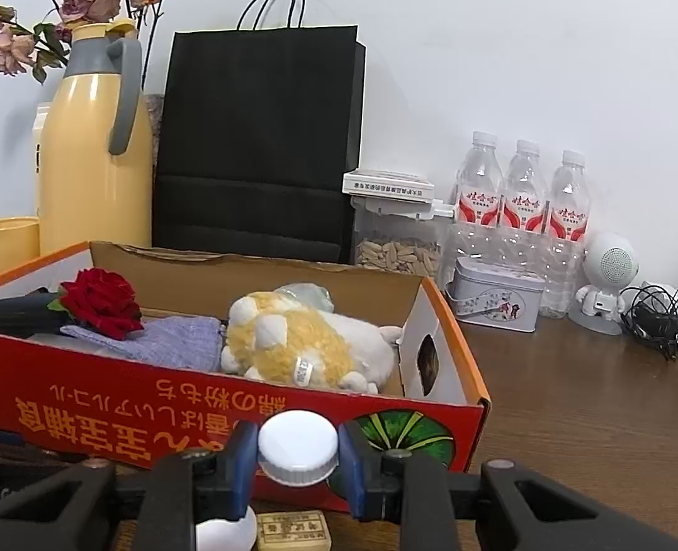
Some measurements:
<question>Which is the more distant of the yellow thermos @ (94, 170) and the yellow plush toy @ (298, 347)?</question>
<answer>The yellow thermos.</answer>
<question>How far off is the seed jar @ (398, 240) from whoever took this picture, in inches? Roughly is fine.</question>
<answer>21 inches.</answer>
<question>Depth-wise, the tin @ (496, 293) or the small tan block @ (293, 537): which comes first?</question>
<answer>The small tan block.</answer>
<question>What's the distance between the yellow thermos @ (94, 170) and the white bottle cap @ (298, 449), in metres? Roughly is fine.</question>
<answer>0.43 metres.</answer>
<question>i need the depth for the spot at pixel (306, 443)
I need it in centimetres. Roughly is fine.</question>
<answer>13 centimetres.</answer>
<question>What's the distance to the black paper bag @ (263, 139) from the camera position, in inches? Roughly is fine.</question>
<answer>22 inches.</answer>
